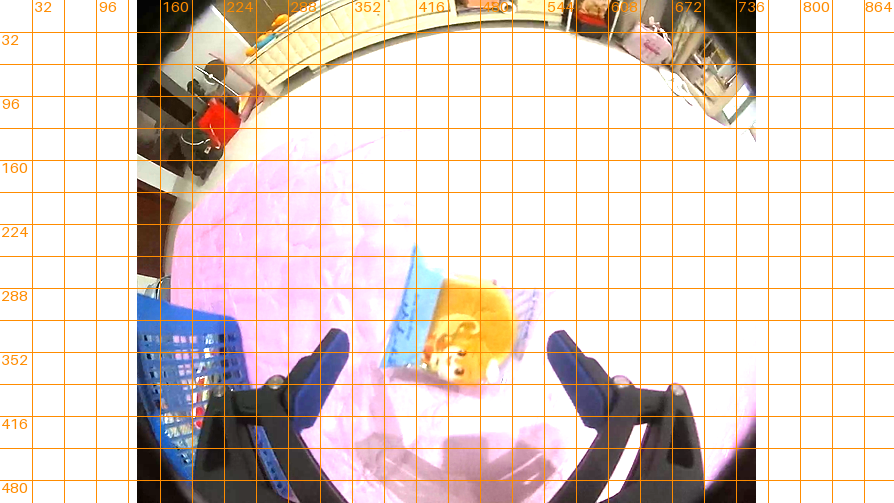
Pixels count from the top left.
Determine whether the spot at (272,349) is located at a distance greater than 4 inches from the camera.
Yes

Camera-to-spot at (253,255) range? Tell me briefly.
About 6.4 inches from the camera.

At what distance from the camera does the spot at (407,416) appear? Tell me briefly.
That's 4.9 inches.

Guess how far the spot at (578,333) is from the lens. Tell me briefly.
The camera is 4.6 inches from the spot at (578,333).

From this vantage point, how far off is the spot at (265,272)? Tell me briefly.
Estimated at 6.2 inches.

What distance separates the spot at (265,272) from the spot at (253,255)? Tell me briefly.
roughly 1.1 inches

